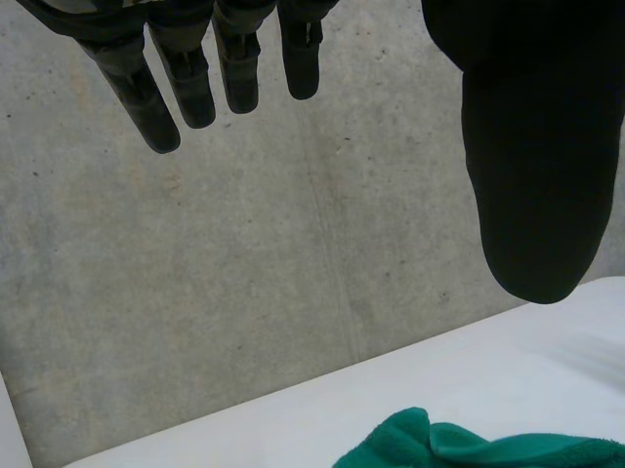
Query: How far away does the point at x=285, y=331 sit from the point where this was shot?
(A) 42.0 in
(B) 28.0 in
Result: (B)
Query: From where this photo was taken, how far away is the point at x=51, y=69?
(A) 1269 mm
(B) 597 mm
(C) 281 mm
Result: (B)
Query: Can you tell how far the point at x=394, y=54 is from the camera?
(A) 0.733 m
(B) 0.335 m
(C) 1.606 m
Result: (A)
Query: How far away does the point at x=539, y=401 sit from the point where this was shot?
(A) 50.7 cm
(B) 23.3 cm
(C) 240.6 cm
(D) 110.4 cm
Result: (A)
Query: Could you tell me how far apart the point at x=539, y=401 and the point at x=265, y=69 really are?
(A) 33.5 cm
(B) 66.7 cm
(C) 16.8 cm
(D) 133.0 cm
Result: (B)
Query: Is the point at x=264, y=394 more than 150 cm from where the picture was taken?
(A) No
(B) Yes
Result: (A)
